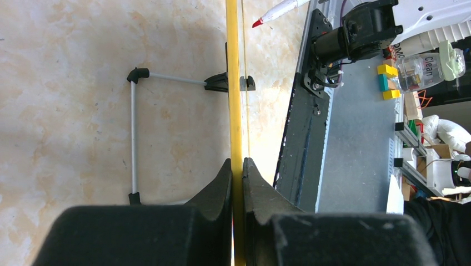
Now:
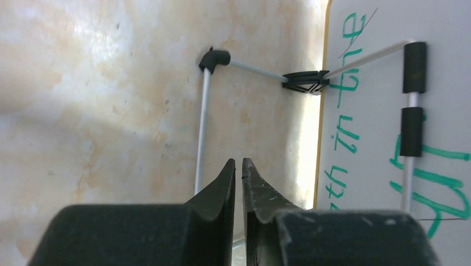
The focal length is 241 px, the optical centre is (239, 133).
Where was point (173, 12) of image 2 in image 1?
[97, 49]
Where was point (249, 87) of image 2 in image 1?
[166, 92]
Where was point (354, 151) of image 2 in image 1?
hidden
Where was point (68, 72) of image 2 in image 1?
[26, 88]
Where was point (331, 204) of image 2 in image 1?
hidden
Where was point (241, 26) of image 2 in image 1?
[154, 52]
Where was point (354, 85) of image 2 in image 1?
hidden
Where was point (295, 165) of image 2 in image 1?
[225, 151]
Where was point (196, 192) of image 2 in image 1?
[125, 165]
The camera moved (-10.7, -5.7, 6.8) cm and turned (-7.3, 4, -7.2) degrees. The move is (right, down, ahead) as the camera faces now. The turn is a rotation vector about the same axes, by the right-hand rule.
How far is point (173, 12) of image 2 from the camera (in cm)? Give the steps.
In image 1: (97, 49)
Lens distortion: small
Corrected for the turn = (97, 49) rotated by (7.3, -4, 7.2) degrees = (79, -13)
Disparity in x = 79 − 173 = -94 px
Pixels from centre = 79 − 239 = -160 px
Depth = (focal length × move right − pixels from centre × move ahead) / disparity = (241 × (-10.7) − (-160) × 6.8) / (-94) = (-2578.7 − (-1088)) / (-94) = -1490.7 / (-94) = 15.9 cm
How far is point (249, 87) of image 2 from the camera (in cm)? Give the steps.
In image 1: (166, 92)
Lens distortion: small
Corrected for the turn = (166, 92) rotated by (7.3, -4, 7.2) degrees = (153, 48)
Disparity in x = 153 − 249 = -96 px
Pixels from centre = 153 − 239 = -86 px
Depth = (focal length × move right − pixels from centre × move ahead) / disparity = (241 × (-10.7) − (-86) × 6.8) / (-96) = (-2578.7 − (-584.8)) / (-96) = -1993.9 / (-96) = 20.8 cm
